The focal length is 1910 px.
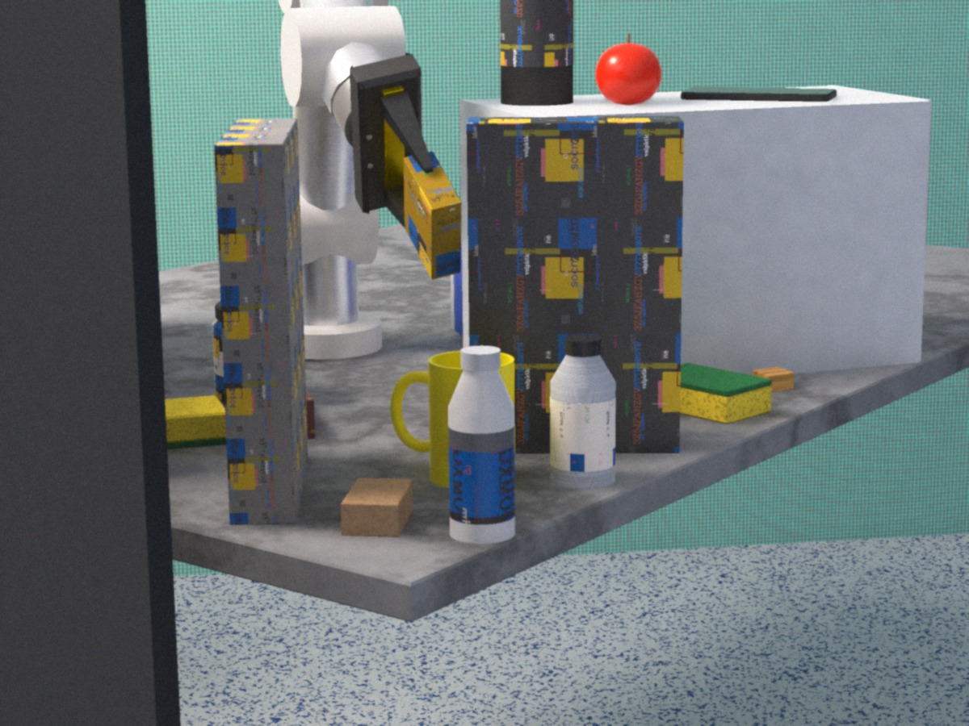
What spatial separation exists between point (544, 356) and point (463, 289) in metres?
0.42

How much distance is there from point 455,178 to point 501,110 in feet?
6.86

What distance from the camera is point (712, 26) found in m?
4.00

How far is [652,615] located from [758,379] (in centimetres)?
206.8

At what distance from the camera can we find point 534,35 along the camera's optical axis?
1.94 m

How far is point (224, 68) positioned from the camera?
3.88m

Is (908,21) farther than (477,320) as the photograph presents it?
Yes

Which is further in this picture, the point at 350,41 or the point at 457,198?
the point at 350,41

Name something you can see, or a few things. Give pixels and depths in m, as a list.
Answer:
- sponge (723, 394): 1.784 m
- box (580, 261): 1.655 m

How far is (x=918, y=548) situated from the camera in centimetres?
423.3

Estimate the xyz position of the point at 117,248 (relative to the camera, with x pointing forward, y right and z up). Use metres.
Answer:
(1.099, -0.211, 0.066)

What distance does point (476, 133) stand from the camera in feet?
5.36

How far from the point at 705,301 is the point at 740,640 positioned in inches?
73.83

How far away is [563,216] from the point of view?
1.65 metres

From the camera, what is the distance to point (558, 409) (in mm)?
1581

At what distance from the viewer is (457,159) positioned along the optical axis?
3985mm

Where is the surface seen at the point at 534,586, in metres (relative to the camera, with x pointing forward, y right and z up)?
(4.013, 0.104, -0.469)

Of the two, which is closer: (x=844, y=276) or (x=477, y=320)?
(x=477, y=320)
